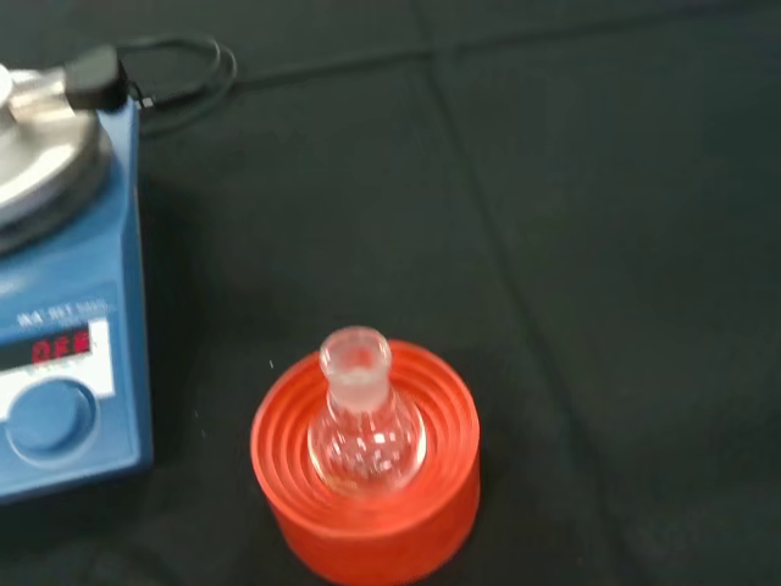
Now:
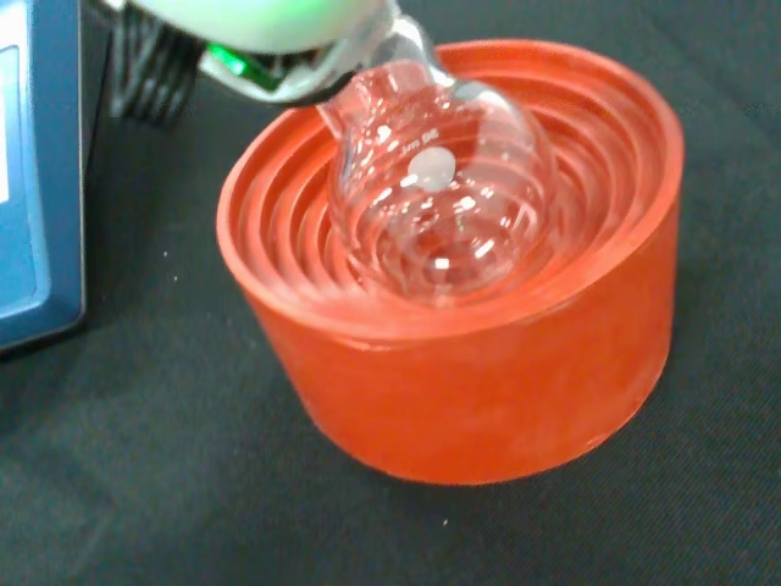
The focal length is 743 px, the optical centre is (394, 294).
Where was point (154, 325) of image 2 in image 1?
[193, 467]
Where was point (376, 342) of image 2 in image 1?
[330, 537]
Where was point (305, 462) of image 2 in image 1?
[284, 566]
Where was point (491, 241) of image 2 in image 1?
[390, 470]
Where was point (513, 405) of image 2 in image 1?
[390, 559]
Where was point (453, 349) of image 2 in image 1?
[364, 542]
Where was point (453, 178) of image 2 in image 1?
[372, 439]
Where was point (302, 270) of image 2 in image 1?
[292, 475]
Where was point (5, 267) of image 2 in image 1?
[113, 436]
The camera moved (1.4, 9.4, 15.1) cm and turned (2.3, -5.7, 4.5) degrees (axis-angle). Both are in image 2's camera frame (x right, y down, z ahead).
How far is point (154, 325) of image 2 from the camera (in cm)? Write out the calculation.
In image 1: (193, 467)
Lens distortion: small
Corrected for the turn = (193, 467) rotated by (-2.3, 5.7, -4.5) degrees = (284, 507)
Disparity in y = 507 − 325 = 182 px
Pixels from centre = 507 − 294 = 213 px
Depth = (focal length × move down − pixels from centre × move ahead) ÷ disparity = (743 × 9.4 − 213 × 15.1) ÷ 182 = (6984.2 − 3216.3) ÷ 182 = 3767.9 ÷ 182 = 20.7 cm
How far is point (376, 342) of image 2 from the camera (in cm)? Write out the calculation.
In image 1: (330, 537)
Lens distortion: small
Corrected for the turn = (330, 537) rotated by (-2.3, 5.7, -4.5) degrees = (424, 571)
Disparity in y = 571 − 342 = 229 px
Pixels from centre = 571 − 294 = 277 px
Depth = (focal length × move down − pixels from centre × move ahead) ÷ disparity = (743 × 9.4 − 277 × 15.1) ÷ 229 = (6984.2 − 4182.7) ÷ 229 = 2801.5 ÷ 229 = 12.2 cm
